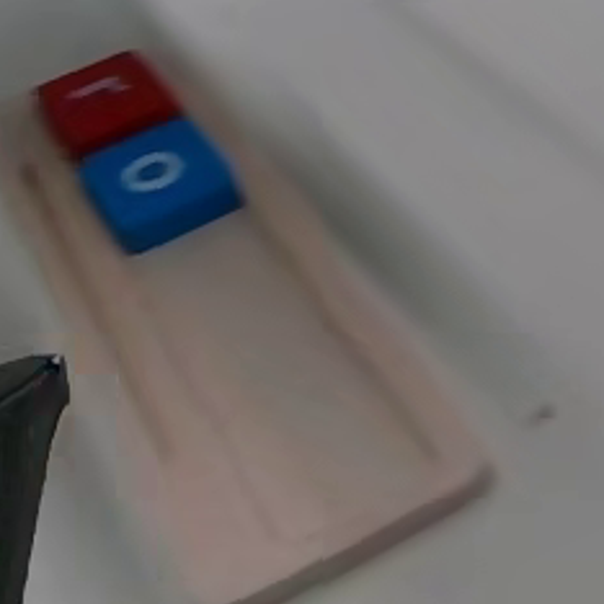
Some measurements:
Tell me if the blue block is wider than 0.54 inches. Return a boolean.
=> true
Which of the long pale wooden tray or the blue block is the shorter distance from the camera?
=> the long pale wooden tray
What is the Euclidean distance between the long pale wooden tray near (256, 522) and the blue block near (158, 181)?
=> 3.5 inches
